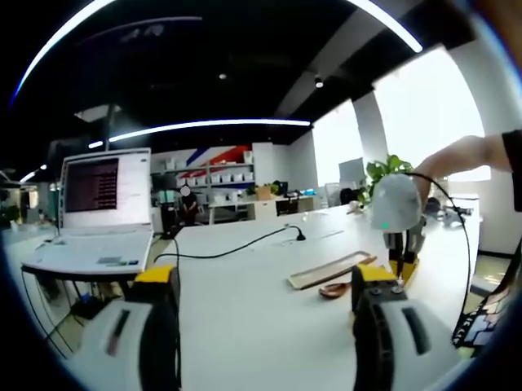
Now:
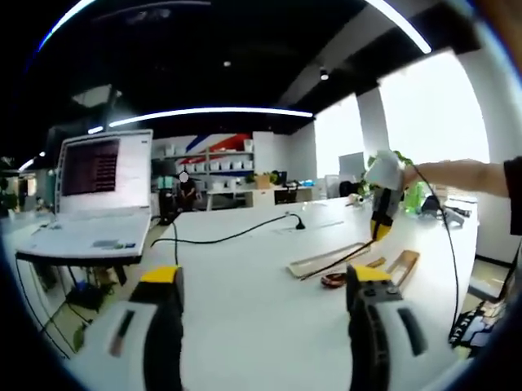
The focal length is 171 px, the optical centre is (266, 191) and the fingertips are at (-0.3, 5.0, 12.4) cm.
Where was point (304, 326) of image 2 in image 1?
[304, 336]
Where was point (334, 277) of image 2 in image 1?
[333, 287]
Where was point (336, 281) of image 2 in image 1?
[335, 291]
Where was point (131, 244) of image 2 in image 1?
[134, 261]
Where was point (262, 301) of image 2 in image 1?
[263, 313]
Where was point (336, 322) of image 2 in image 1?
[336, 332]
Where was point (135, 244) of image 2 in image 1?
[138, 261]
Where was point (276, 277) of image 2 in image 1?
[277, 289]
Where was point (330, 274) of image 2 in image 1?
[330, 285]
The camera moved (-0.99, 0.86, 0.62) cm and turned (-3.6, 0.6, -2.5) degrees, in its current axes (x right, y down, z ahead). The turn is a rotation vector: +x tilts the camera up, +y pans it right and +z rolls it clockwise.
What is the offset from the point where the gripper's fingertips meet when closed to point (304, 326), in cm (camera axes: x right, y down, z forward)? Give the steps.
Match in image 1: (304, 336)
Lens distortion: too large to triangulate
Depth ≈ 17.2 cm
Right of the camera ≈ 5.1 cm
Down from the camera ≈ 18.0 cm
Offset = (right, down, depth) − fingertips = (5.1, 18.0, 17.2) − (-0.3, 5.0, 12.4) = (5.4, 13.0, 4.8) cm
Between the fingers? no
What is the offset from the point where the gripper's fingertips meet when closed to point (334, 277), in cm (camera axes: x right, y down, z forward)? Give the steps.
Match in image 1: (333, 287)
Lens distortion: too large to triangulate
Depth ≈ 27.0 cm
Right of the camera ≈ 12.5 cm
Down from the camera ≈ 15.8 cm
Offset = (right, down, depth) − fingertips = (12.5, 15.8, 27.0) − (-0.3, 5.0, 12.4) = (12.8, 10.8, 14.6) cm
Between the fingers? no
